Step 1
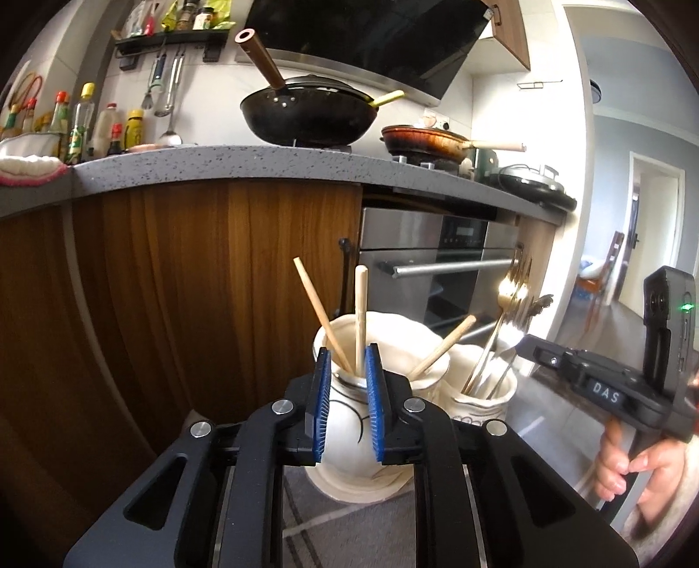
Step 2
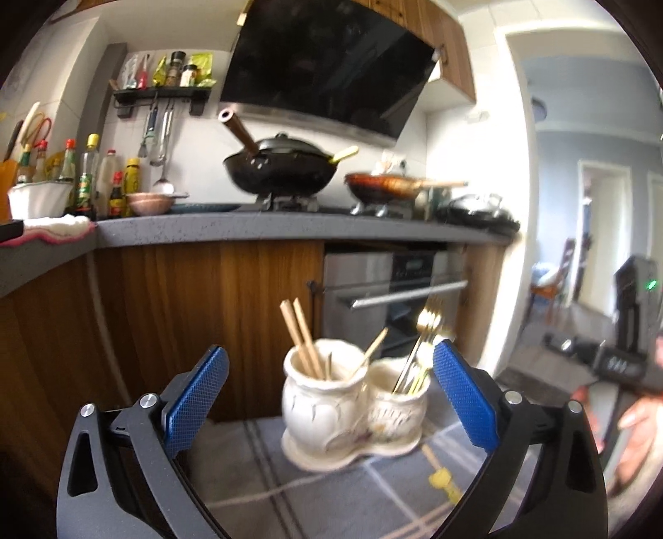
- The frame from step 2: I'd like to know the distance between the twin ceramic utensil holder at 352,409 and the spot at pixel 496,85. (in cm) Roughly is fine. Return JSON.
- {"value_cm": 158}
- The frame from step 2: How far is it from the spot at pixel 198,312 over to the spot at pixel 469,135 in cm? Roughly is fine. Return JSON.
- {"value_cm": 149}
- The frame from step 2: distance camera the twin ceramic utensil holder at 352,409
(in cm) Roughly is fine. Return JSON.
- {"value_cm": 22}
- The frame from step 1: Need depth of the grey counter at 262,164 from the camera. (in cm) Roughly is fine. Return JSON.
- {"value_cm": 31}
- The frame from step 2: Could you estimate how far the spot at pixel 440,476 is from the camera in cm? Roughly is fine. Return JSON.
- {"value_cm": 22}
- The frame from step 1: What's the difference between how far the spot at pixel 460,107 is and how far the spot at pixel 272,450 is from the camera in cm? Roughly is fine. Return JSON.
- {"value_cm": 105}
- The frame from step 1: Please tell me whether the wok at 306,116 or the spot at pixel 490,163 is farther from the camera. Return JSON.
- {"value": "spot at pixel 490,163"}
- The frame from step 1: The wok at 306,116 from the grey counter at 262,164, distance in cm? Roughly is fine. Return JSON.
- {"value_cm": 27}
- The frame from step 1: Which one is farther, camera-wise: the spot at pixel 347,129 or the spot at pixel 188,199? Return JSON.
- {"value": "spot at pixel 347,129"}
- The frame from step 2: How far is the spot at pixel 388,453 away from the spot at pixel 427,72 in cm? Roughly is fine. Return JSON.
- {"value_cm": 142}
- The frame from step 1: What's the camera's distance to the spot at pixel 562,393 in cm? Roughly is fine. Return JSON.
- {"value_cm": 98}
